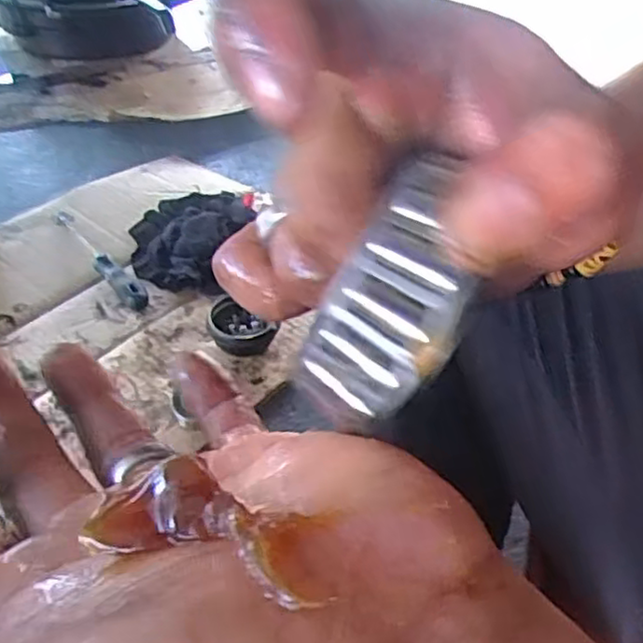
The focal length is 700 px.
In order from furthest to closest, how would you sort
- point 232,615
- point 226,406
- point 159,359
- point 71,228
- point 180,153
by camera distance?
point 180,153, point 71,228, point 159,359, point 226,406, point 232,615

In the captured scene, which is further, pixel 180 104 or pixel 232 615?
pixel 180 104

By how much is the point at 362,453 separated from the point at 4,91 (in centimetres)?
127.3

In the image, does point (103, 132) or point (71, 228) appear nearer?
point (71, 228)

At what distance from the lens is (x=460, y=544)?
4.89 inches

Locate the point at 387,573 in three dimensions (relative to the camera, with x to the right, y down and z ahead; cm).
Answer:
(1.1, 4.2, 11.6)

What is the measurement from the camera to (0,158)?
1.074m

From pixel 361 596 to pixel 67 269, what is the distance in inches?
31.07

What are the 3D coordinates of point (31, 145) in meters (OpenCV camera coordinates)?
(-0.445, -0.273, 1.111)

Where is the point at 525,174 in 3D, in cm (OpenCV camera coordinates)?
(3.9, -2.8, 13.1)

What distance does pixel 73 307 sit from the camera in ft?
2.624

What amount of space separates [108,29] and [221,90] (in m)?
0.235

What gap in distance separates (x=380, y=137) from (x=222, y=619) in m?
0.107

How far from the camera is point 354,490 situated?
13.2 cm

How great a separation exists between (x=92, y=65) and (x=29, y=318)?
2.296 ft

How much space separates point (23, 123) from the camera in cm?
117.0

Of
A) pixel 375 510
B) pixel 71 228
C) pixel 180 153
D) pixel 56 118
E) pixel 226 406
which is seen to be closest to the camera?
pixel 375 510

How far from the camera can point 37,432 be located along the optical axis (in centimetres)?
20.1

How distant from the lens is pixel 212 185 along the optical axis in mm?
985

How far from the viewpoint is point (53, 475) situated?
19.3 cm

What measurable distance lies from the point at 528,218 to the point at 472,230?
0.036 feet

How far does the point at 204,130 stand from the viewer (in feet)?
3.476

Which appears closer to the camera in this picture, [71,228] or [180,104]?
[71,228]
